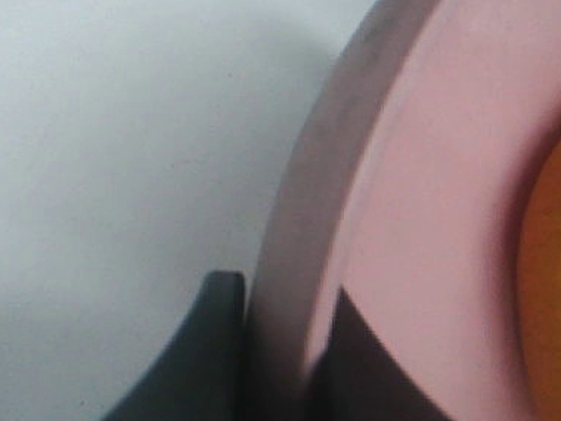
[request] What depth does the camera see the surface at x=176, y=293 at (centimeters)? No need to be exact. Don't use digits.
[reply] Twenty-five centimetres.
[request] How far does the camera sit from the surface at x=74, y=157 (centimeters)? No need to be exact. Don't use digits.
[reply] Twenty-two centimetres.
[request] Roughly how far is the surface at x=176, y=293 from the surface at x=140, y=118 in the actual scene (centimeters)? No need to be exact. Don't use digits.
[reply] Six centimetres.
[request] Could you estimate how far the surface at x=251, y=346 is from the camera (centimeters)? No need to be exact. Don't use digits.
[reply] Ten centimetres.
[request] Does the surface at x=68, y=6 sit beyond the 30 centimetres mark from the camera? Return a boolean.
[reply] False
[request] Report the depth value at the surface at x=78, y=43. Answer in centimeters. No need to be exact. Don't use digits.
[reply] Twenty-two centimetres.
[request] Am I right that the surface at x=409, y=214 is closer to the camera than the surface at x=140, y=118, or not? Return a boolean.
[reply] True
